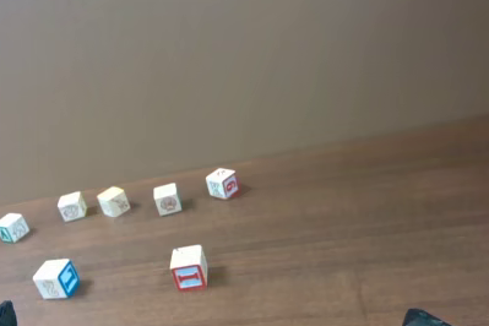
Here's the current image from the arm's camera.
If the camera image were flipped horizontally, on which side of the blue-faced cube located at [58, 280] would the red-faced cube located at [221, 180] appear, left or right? left
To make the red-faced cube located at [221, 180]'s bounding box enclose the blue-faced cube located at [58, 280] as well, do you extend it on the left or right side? left
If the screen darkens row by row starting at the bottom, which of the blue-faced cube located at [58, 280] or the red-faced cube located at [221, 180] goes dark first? the blue-faced cube
